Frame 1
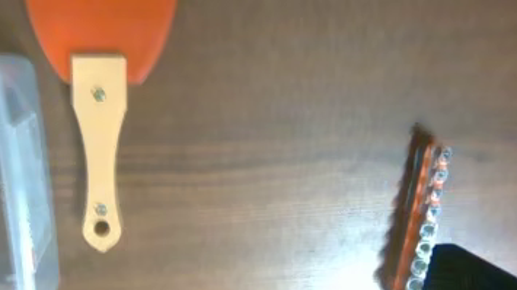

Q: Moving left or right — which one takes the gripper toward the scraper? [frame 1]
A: Left.
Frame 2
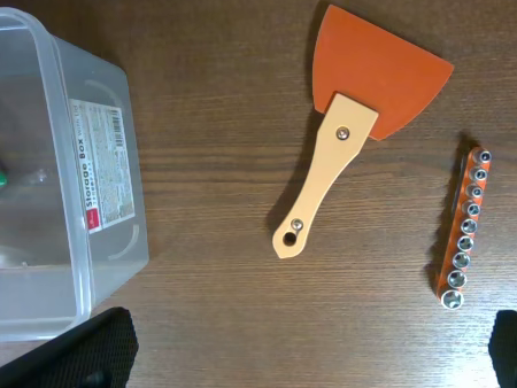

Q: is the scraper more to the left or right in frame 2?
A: Right.
